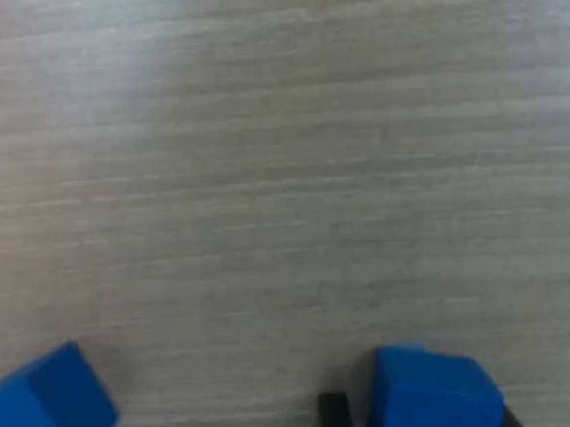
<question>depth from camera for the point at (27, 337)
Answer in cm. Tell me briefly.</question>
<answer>Maybe 16 centimetres.</answer>
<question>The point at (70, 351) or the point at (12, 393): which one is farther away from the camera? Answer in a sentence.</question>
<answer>The point at (70, 351) lies farther out.</answer>
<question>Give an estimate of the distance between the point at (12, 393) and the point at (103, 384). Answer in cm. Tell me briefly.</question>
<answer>Around 3 centimetres.</answer>
